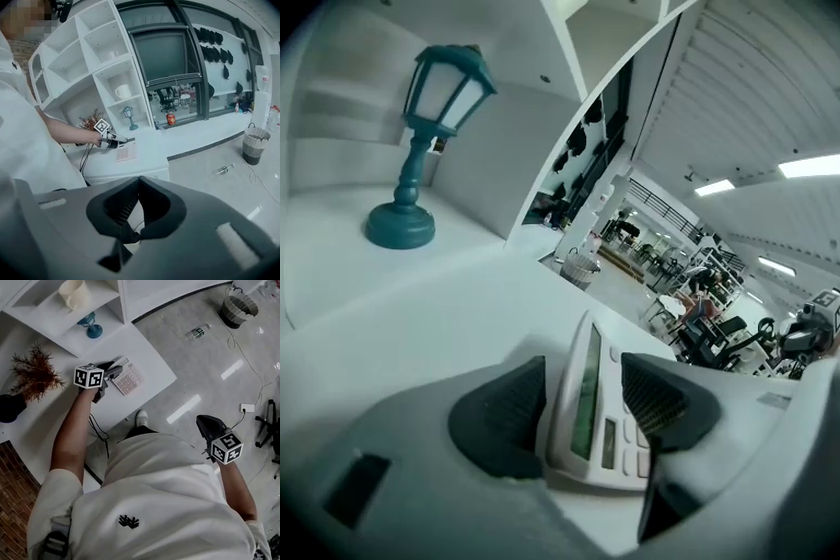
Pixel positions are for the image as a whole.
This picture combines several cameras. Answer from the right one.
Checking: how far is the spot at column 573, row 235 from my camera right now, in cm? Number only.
228.5
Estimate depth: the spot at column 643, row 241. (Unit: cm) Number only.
475.3
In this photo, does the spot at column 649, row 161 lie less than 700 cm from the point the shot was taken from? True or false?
True
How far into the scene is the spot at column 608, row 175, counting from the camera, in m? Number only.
3.066
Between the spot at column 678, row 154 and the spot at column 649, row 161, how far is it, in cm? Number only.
118.3
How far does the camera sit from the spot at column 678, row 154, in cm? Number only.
229.3
